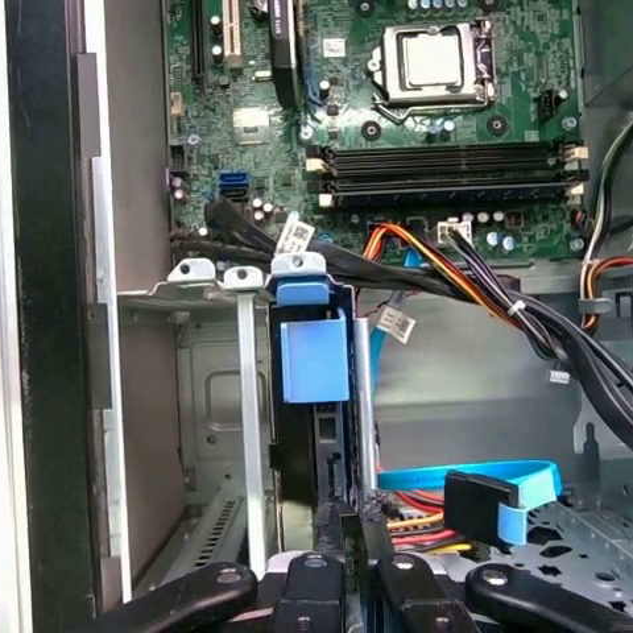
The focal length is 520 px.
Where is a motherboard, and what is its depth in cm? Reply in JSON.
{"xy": [425, 115], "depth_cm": 30.8}
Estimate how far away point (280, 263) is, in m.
0.166
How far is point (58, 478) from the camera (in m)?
0.149
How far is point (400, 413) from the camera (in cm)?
32.5
